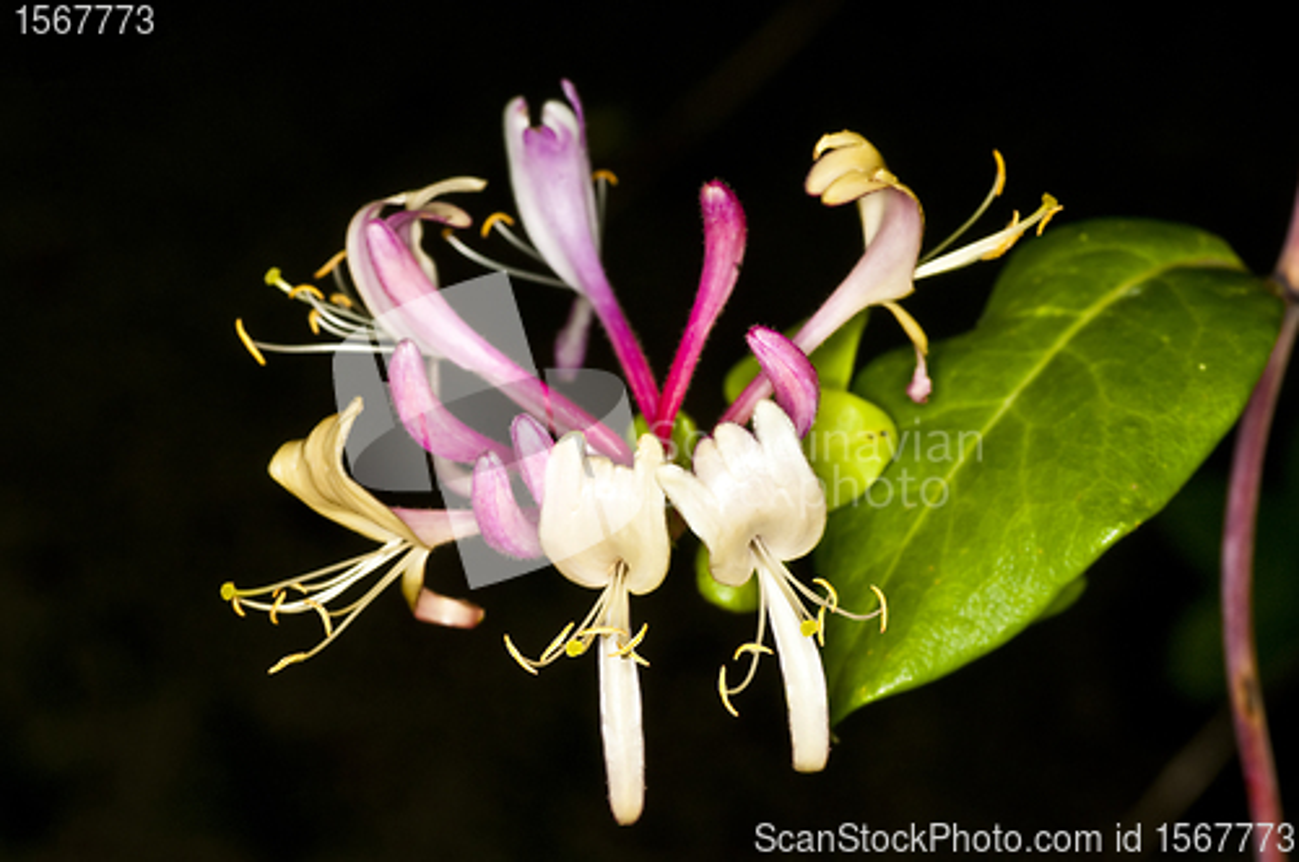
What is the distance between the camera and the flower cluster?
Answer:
About 9.8 centimetres.
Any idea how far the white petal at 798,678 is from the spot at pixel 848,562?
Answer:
About 1.1 centimetres.
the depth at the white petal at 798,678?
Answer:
About 10.7 centimetres.
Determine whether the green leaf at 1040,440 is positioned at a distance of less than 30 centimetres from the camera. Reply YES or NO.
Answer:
YES.
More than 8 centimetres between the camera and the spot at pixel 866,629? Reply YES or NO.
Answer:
YES.
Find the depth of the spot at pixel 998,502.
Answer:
About 11.2 centimetres.
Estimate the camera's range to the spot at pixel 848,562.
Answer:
About 11.4 centimetres.
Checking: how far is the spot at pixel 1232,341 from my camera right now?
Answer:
About 11.6 centimetres.
